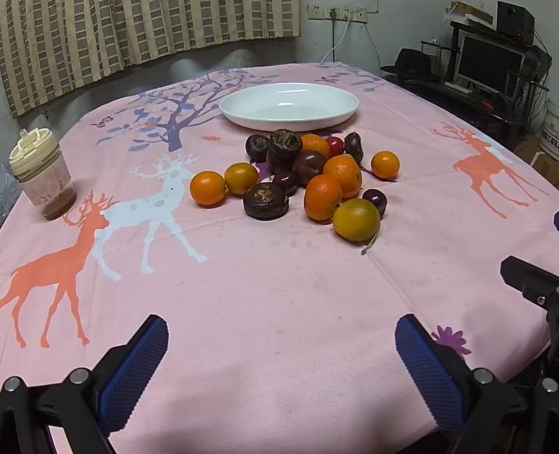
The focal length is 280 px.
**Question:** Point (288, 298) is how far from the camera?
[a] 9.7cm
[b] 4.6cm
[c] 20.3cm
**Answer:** c

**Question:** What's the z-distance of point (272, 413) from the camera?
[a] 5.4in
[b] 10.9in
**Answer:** a

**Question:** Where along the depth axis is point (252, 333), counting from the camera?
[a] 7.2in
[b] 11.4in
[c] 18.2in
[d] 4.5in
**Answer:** a

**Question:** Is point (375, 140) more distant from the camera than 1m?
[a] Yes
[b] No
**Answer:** b

